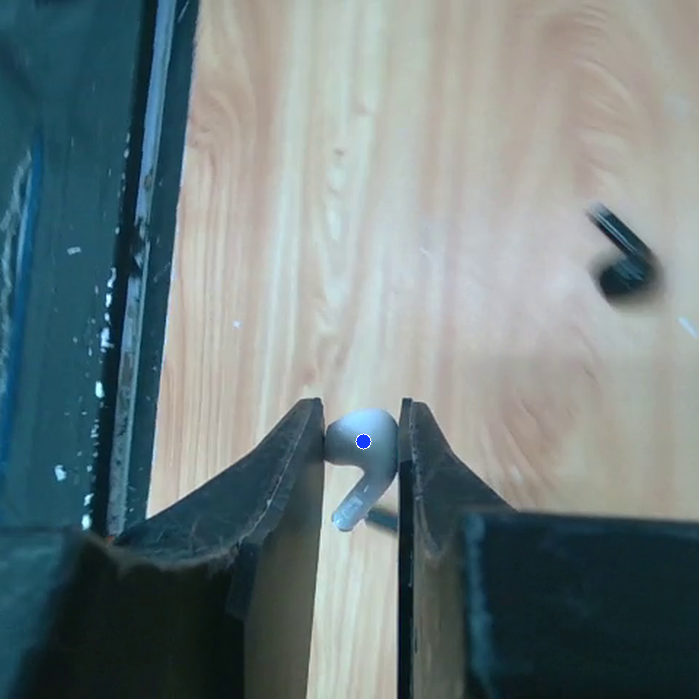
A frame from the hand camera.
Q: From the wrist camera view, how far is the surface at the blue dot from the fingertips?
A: 0.017 meters, roughly.
